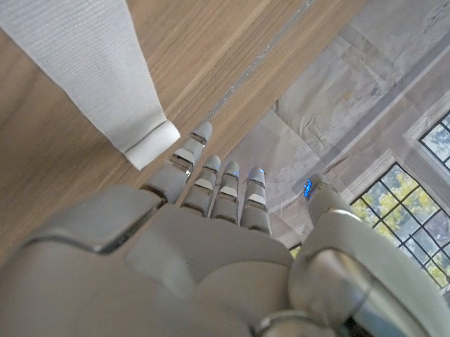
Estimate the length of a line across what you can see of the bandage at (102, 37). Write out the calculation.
Physical size ≈ 5.4 cm
Edge pixels: (55, 82), (129, 12)
Size in pixels = √((129 − 55)² + (82 − 12)²) = 102 px
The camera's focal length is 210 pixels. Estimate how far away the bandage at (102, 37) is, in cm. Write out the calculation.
Distance = focal length × physical size / size in pixels = 210 × 5.4 / 102 = 11.1 cm
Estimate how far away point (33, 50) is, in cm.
9.9
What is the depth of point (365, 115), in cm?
50.4
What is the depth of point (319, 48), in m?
0.51
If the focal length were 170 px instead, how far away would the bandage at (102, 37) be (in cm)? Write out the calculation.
Distance = focal length × physical size / size in pixels = 170 × 5.4 / 102 = 9.0 cm
